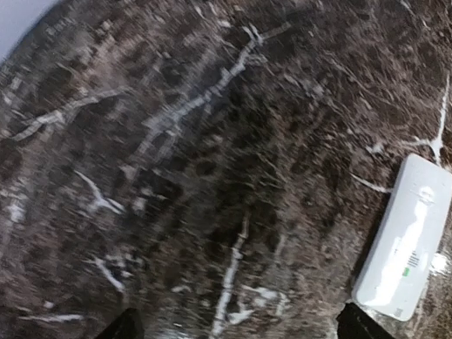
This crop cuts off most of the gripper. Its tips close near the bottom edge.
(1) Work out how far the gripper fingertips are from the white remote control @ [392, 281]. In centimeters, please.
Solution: 16.5
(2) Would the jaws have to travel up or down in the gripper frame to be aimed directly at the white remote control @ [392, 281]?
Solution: down
